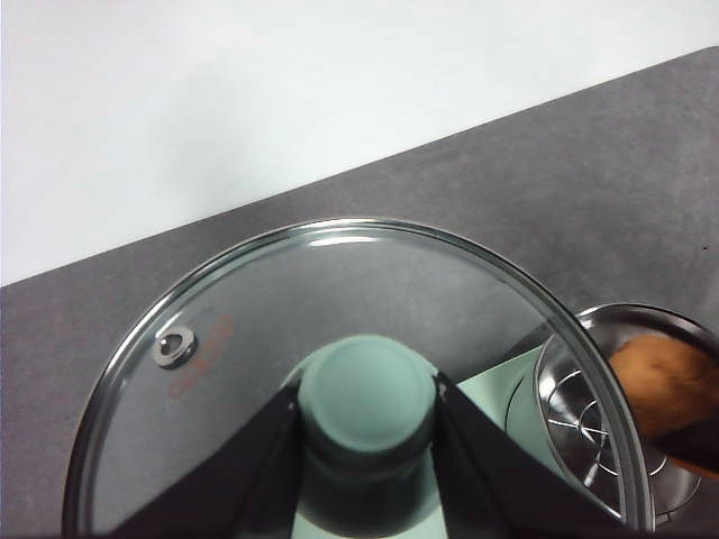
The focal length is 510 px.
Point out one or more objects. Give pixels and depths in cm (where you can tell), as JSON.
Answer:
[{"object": "glass lid", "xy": [338, 292]}, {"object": "potato", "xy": [669, 383], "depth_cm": 35.9}, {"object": "steamer", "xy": [584, 417], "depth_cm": 37.6}]

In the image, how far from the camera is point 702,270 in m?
0.561

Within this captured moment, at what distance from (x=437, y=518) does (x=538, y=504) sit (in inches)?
2.35

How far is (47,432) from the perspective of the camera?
0.450 meters

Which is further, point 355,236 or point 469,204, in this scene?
point 469,204

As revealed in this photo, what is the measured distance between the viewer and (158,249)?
0.565 meters

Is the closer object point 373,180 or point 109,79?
point 109,79

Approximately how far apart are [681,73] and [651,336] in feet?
1.894

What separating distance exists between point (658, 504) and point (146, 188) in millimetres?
530

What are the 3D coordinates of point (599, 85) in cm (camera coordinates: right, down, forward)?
(33.4, -26.6, 74.1)

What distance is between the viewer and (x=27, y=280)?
0.540 m

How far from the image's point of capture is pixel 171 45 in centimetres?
42.8

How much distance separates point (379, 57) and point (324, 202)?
0.171m

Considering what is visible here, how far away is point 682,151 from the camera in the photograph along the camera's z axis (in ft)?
2.186

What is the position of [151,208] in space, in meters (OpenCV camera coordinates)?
(-0.231, -0.066, 0.546)

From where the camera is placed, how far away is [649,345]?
37.2cm

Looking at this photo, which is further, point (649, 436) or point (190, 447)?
point (649, 436)

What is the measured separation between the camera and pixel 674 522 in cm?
37.7
